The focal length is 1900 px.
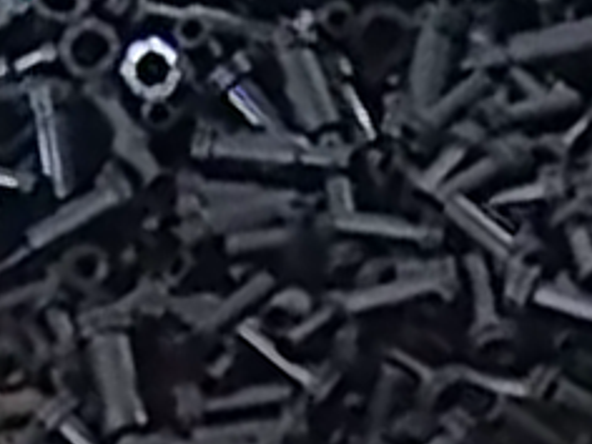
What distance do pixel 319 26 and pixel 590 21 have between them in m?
0.10

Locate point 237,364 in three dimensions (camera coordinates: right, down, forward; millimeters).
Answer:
(-20, 48, 635)

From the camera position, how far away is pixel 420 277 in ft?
2.07

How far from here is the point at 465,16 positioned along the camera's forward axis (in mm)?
748

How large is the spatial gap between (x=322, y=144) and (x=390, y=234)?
0.180ft

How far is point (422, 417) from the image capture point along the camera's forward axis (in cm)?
59.8

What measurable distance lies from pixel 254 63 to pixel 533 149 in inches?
4.79

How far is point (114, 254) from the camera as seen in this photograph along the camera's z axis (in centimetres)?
70.6

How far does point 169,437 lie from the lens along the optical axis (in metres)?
0.62

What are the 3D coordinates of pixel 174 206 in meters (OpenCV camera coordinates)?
(-0.044, -0.005, 0.690)

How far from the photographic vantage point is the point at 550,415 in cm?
58.9

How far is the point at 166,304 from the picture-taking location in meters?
0.66

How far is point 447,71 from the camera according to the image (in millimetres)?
727

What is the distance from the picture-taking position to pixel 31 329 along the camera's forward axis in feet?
2.25

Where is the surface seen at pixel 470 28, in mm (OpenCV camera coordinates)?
(67, -74, 741)

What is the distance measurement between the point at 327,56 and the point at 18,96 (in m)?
0.12

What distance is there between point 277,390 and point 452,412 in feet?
0.21
